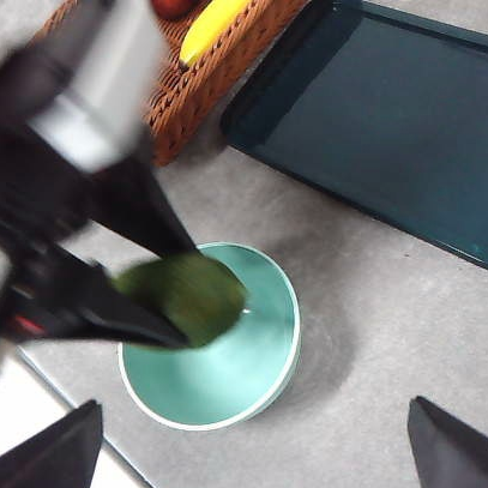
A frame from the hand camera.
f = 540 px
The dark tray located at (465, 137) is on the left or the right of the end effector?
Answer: Right.
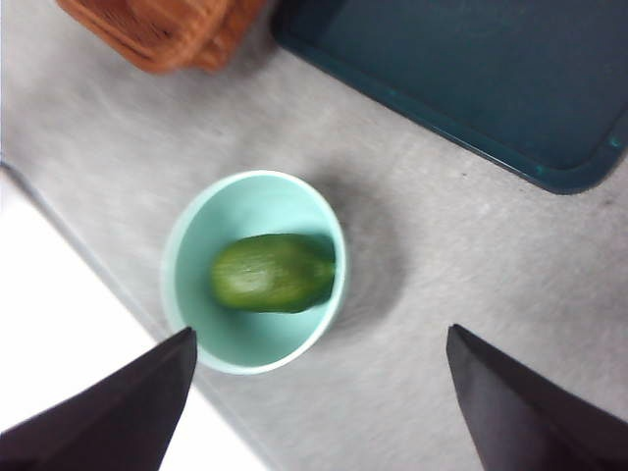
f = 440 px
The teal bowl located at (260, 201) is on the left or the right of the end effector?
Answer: Left.
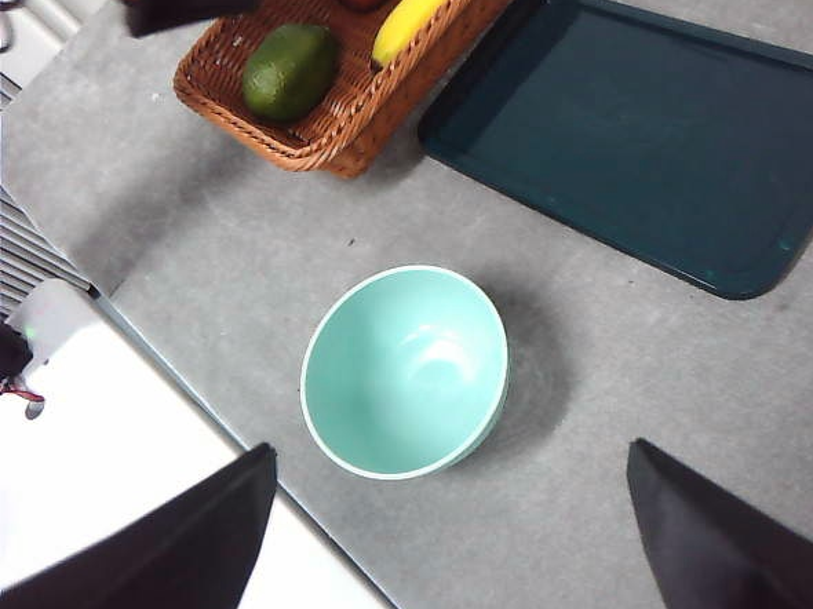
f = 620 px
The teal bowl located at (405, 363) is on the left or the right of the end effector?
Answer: Left.
